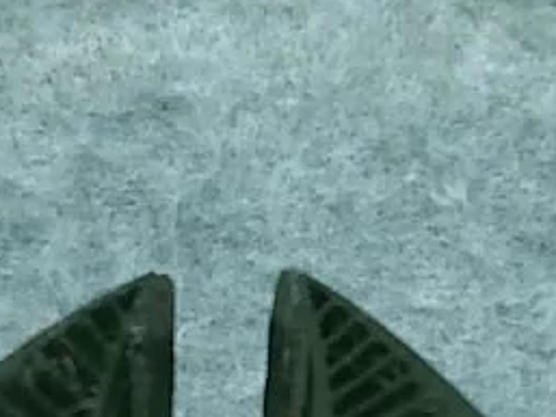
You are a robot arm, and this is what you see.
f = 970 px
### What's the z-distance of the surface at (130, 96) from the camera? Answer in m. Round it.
0.16

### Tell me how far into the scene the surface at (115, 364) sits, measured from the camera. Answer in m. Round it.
0.11

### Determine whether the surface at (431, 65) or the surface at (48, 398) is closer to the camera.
surface at (48, 398)

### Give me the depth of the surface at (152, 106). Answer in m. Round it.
0.16

